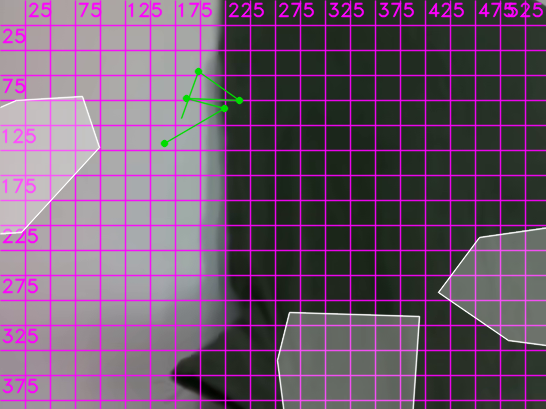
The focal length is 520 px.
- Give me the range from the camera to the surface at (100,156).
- Approximately 304 mm.
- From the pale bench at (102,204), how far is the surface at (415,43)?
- Approximately 348 mm.
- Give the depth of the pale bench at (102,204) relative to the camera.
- Approximately 295 mm.
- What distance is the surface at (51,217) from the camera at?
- Approximately 279 mm.
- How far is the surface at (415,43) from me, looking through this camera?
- Approximately 501 mm.
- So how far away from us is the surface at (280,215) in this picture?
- Approximately 353 mm.
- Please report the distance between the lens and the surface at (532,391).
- Approximately 433 mm.
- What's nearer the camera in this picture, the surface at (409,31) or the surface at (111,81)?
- The surface at (111,81).
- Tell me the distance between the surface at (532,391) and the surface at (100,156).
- Approximately 388 mm.
